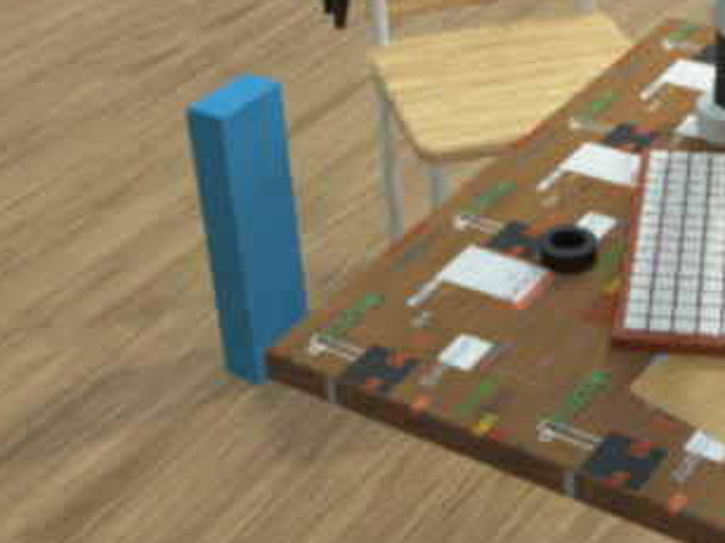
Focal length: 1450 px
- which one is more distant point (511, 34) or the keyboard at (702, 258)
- Point (511, 34)
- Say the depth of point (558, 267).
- 4.0 feet
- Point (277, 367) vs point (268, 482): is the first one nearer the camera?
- Yes
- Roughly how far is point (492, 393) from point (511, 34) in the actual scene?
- 4.9 feet
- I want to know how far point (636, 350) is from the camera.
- 3.7 feet
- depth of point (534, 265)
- 4.1 feet
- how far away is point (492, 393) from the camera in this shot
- 3.6 feet
